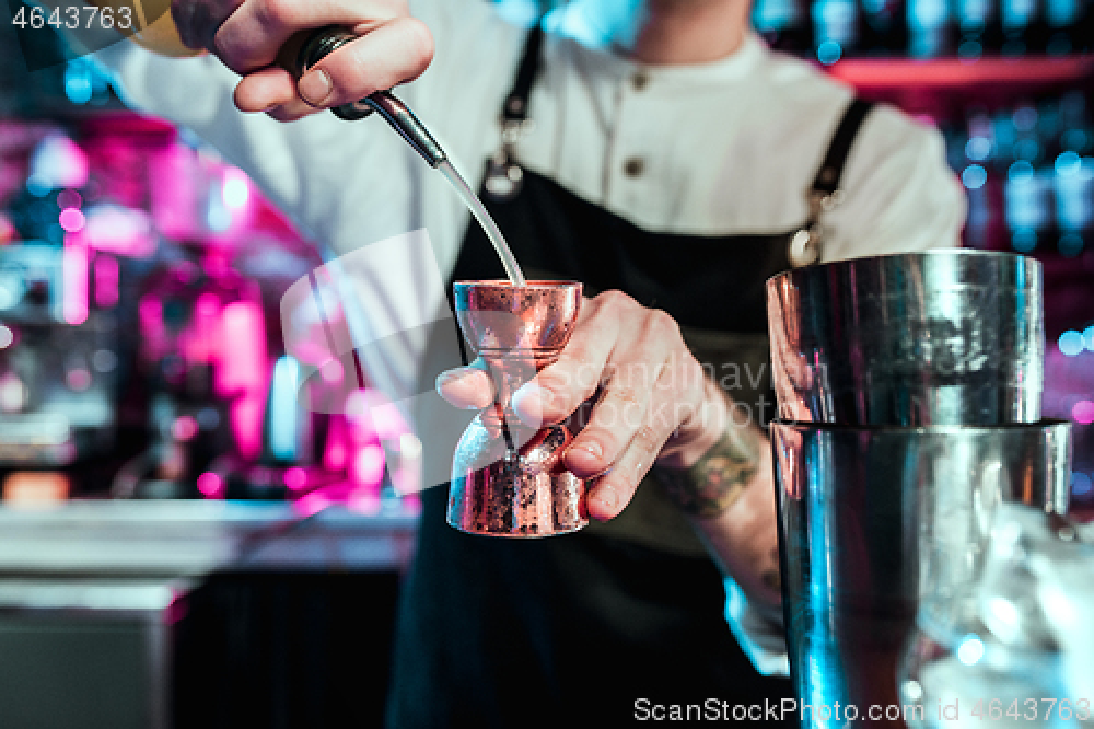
length the copper jigger at column 497, row 436 please 82 millimeters.
